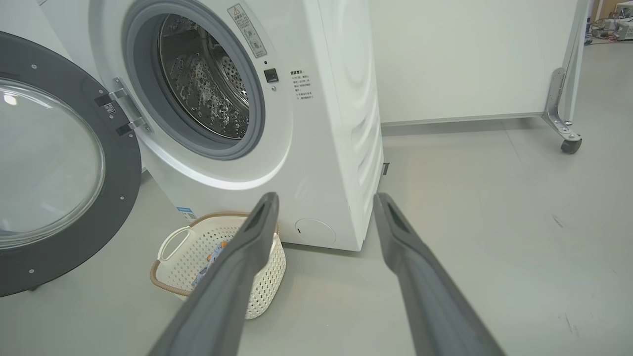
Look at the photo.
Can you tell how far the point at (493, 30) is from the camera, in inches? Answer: Around 29 inches
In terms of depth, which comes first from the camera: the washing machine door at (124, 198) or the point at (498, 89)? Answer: The washing machine door at (124, 198)
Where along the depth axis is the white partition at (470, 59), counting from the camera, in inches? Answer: Around 31 inches
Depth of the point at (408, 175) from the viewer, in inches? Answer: Around 33 inches
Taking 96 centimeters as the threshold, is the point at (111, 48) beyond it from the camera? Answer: No
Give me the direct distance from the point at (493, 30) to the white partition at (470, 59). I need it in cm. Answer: Around 10 centimeters
